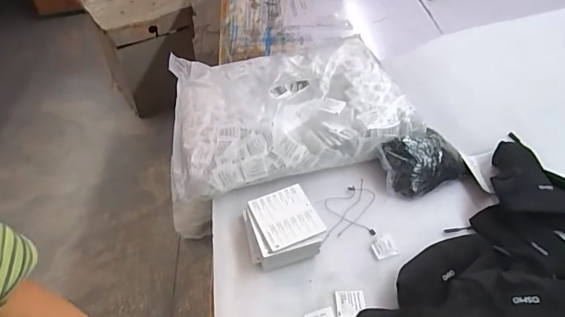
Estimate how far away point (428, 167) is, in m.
0.710
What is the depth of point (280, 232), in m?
0.625
